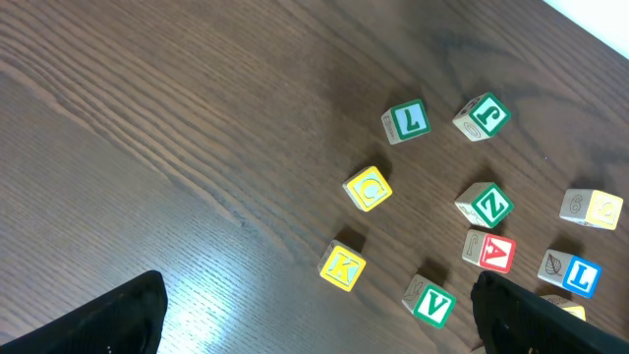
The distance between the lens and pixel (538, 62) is 12.7 inches.
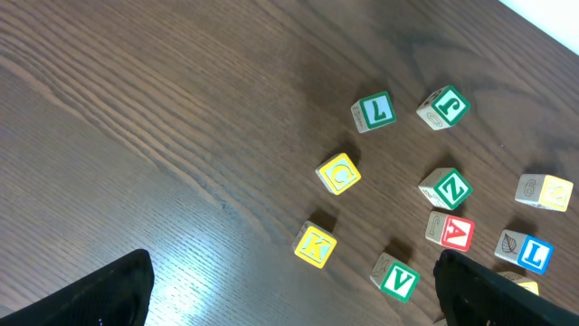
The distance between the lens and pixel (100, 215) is 11.4 inches.
